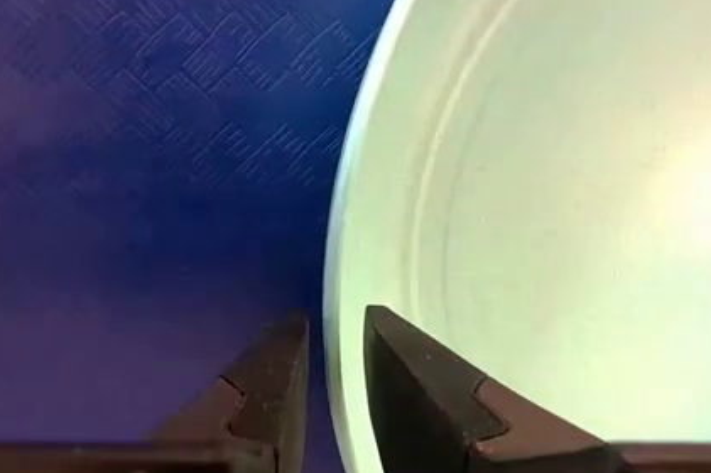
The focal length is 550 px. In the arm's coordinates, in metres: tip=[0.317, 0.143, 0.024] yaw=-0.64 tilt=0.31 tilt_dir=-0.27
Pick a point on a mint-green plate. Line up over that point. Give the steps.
Mint-green plate: at (581, 206)
Going straight down, the gripper lands at: (299, 289)
Error right in the image ~ 0.074 m
Error up in the image ~ 0.018 m
Image right, in the arm's axes = (cos(yaw), sin(yaw)) = (cos(-0.64), sin(-0.64)) = (0.802, -0.597)
Image up, in the arm's axes = (-sin(yaw), cos(yaw)) = (0.597, 0.802)
Move = error right * image right + error up * image up = 0.074 * (0.802, -0.597) + 0.018 * (0.597, 0.802) = (0.070, -0.030) m
Target = tip + move = (0.317, 0.143) + (0.070, -0.030) = (0.387, 0.113) m
Length of the move = sqrt(0.070**2 + (-0.030)**2) = 0.076 m
Lined up before the move (within 0.02 m)? 0.076 >= 0.02, so no
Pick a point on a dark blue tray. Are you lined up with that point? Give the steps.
Dark blue tray: at (37, 208)
Going straight down, the gripper lands at: (299, 289)
Error right in the image ~ -0.058 m
Error up in the image ~ 0.023 m
Image right, in the arm's axes = (cos(yaw), sin(yaw)) = (cos(-0.64), sin(-0.64)) = (0.802, -0.597)
Image up, in the arm's axes = (-sin(yaw), cos(yaw)) = (0.597, 0.802)
Move = error right * image right + error up * image up = -0.058 * (0.802, -0.597) + 0.023 * (0.597, 0.802) = (-0.033, 0.053) m
Target = tip + move = (0.317, 0.143) + (-0.033, 0.053) = (0.284, 0.196) m
Length of the move = sqrt((-0.033)**2 + 0.053**2) = 0.062 m
Lined up (within 0.02 m)? 0.062 >= 0.02, so no
